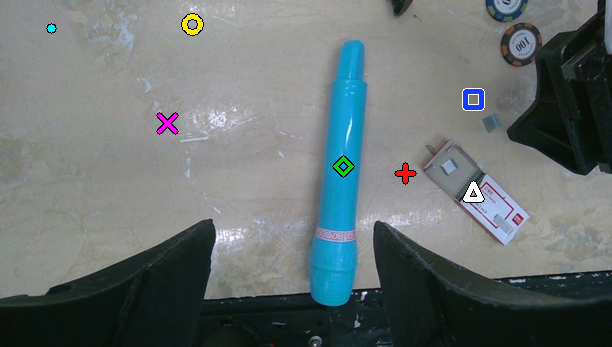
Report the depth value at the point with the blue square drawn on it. About 11.9in
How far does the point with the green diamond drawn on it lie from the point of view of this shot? About 10.6in
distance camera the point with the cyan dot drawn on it About 10.5in
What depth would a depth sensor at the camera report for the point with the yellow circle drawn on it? About 10.8in
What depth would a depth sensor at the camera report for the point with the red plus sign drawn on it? About 12.1in
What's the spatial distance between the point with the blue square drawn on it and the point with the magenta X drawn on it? About 11.6in
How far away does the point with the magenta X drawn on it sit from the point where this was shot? About 11.2in
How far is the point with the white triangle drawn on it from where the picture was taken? About 11.9in
